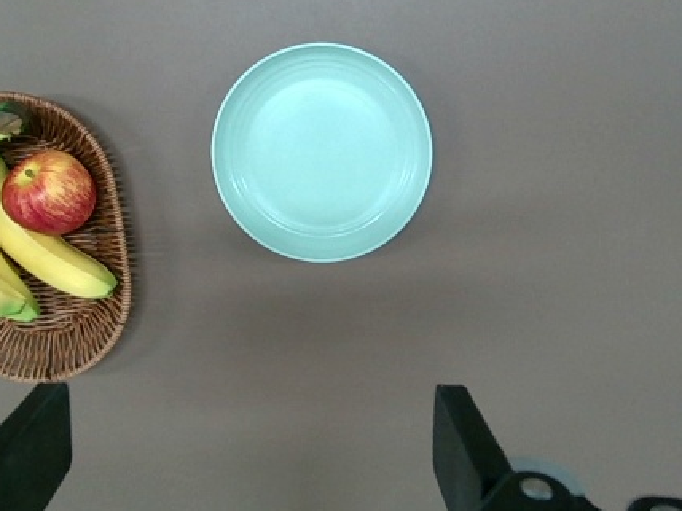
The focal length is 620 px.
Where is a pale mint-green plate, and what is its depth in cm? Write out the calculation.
Position in the image: (322, 145)
Endpoints: (212, 152), (431, 152)
Apparent size = 431 - 212 = 219 px
Physical size ≈ 19.5 cm
Distance = focal length * physical size / apparent size = 620 * 19.5 / 219 = 55.2 cm
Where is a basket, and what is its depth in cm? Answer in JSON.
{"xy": [50, 349], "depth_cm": 60.1}
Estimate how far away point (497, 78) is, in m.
0.56
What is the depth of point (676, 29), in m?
0.54
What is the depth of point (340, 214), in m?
0.57
